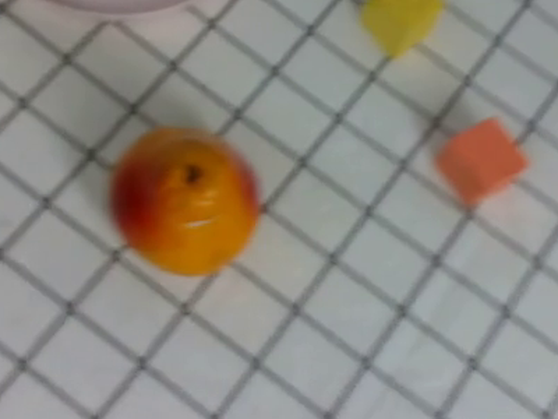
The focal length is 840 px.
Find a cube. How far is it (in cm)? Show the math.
Location: (481, 161)
Edge pixels: (451, 184), (511, 138)
Size in pixels = sqrt((511 - 451)^2 + (184 - 138)^2) = 76 px
Physical size: about 4.2 cm
Distance = focal length * physical size / size in pixels = 840 * 4.2 / 76 = 46.4 cm
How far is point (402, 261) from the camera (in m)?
0.468
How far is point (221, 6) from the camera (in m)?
0.500
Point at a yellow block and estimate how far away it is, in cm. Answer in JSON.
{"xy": [401, 14], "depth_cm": 48.2}
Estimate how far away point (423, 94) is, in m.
0.499
